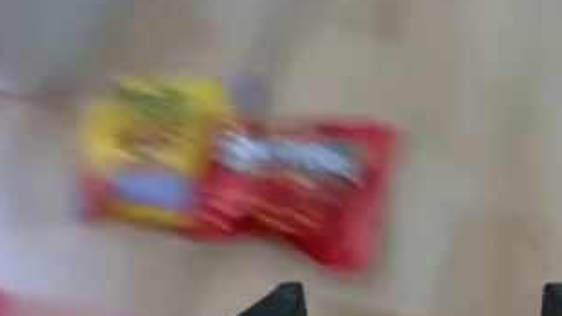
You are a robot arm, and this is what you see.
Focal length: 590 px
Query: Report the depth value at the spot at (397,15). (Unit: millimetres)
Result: 288 mm, roughly.
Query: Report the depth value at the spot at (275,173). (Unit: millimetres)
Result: 245 mm, roughly.
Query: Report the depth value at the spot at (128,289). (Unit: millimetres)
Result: 263 mm, roughly.
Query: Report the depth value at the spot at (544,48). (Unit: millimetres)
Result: 254 mm, roughly.
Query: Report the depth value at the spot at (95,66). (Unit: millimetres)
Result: 333 mm, roughly.
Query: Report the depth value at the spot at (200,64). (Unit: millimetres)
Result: 312 mm, roughly.
